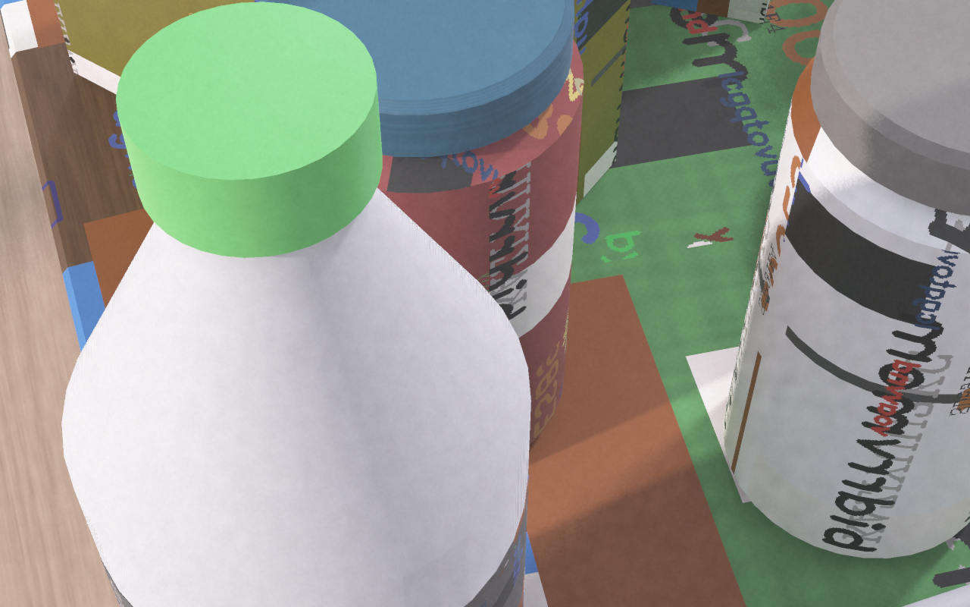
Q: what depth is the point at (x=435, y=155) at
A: 287 mm
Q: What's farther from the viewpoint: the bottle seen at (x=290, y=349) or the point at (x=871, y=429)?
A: The point at (x=871, y=429)
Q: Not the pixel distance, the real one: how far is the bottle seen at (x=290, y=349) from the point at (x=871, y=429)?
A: 171 mm
